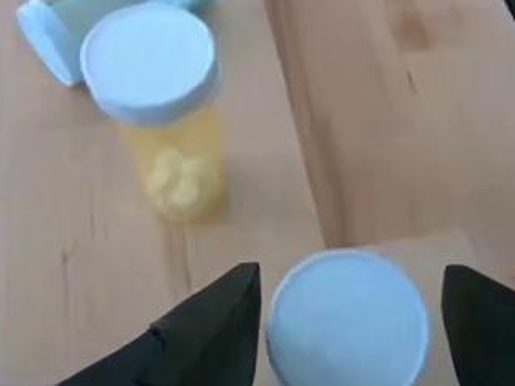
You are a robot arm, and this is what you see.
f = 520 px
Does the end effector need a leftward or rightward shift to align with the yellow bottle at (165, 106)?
For the yellow bottle at (165, 106), it's left.

